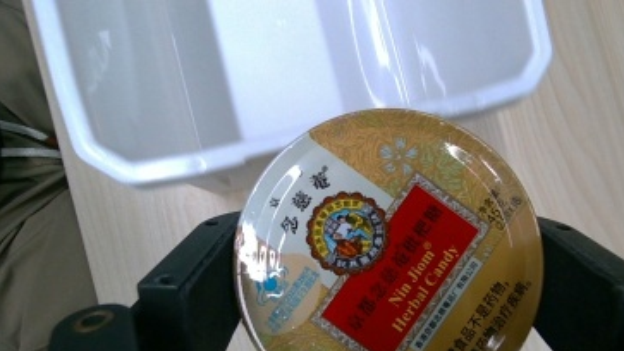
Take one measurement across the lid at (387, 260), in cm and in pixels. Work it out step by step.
Physical size ≈ 6.6 cm
Opposite edges: (238, 260), (540, 260)
Size in pixels = 540 - 238 = 302 px
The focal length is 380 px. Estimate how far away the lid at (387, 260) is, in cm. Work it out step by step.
Distance = focal length * physical size / size in pixels = 380 * 6.6 / 302 = 8.3 cm
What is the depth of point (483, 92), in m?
0.130
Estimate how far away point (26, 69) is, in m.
0.311
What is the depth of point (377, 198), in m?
0.080
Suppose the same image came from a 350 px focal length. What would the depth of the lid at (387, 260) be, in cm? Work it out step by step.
Distance = focal length * physical size / size in pixels = 350 * 6.6 / 302 = 7.6 cm
